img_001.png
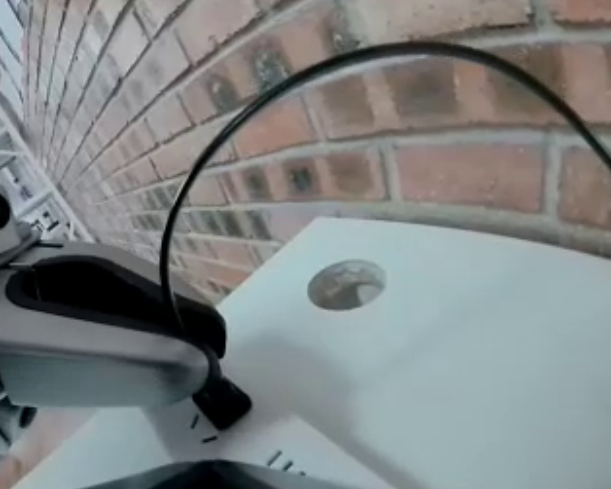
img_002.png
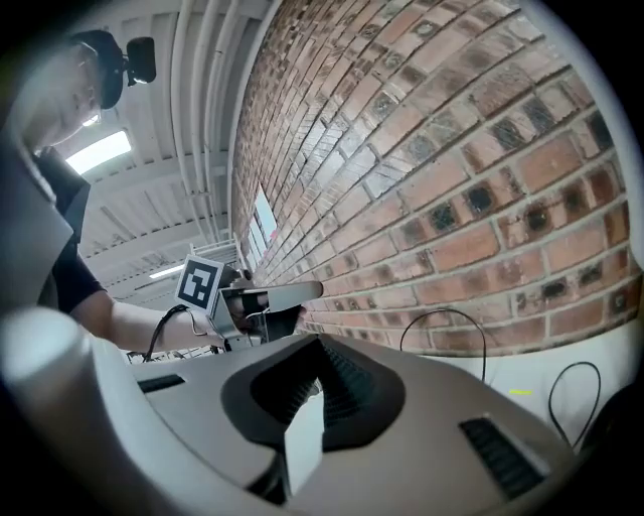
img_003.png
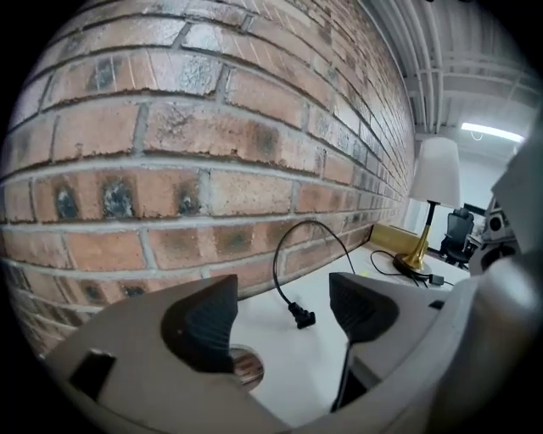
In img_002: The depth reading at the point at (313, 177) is 16.9 inches.
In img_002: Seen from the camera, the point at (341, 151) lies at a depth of 12.8 inches.
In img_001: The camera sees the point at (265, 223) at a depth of 15.9 inches.
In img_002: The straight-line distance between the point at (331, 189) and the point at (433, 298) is 13.9 inches.
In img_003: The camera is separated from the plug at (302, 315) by 5.3 inches.
